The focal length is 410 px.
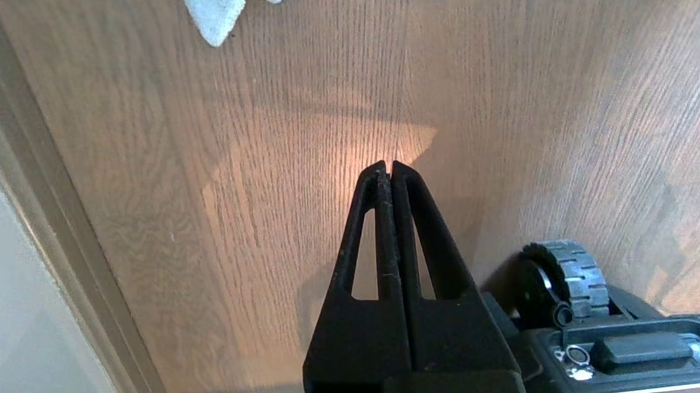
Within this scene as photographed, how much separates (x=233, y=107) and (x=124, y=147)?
0.412 ft

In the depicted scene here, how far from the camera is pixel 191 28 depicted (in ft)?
1.255

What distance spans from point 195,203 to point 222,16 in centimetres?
23.1

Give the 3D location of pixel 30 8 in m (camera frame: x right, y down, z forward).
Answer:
(-0.277, -0.164, 0.355)

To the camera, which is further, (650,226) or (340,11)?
(650,226)

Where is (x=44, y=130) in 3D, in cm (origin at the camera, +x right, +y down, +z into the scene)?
(-30.6, -6.6, 40.8)

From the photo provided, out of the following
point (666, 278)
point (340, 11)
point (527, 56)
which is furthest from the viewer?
point (666, 278)

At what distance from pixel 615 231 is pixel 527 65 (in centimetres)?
32.4

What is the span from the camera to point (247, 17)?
385 mm

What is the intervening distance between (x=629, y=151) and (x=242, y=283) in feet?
1.811

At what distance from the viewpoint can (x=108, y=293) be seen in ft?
1.683

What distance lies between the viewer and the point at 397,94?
44.8 centimetres

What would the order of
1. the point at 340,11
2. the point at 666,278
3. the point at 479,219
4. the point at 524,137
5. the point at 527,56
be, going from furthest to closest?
1. the point at 666,278
2. the point at 479,219
3. the point at 524,137
4. the point at 527,56
5. the point at 340,11

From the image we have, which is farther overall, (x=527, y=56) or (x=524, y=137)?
(x=524, y=137)

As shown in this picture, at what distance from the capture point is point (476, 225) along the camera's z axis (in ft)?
1.863

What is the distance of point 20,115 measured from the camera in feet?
1.232

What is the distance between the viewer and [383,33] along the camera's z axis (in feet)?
1.344

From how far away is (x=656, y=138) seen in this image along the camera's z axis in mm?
520

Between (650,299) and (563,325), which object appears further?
(650,299)

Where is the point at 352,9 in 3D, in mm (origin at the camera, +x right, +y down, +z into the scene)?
(3, -180, 393)

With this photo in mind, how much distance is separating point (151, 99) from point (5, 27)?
12.6cm

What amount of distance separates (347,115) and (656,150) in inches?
16.40

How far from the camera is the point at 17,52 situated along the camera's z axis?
14.62 inches
